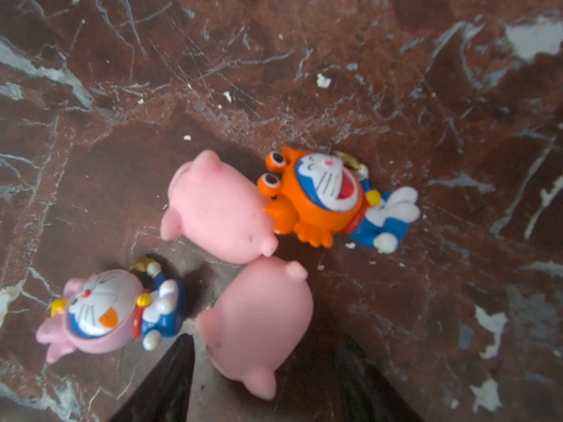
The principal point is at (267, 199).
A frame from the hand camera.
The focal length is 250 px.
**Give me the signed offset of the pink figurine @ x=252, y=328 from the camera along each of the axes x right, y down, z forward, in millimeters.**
(-3, 39, 83)

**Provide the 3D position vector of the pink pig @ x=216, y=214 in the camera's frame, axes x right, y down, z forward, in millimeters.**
(-16, 3, 84)

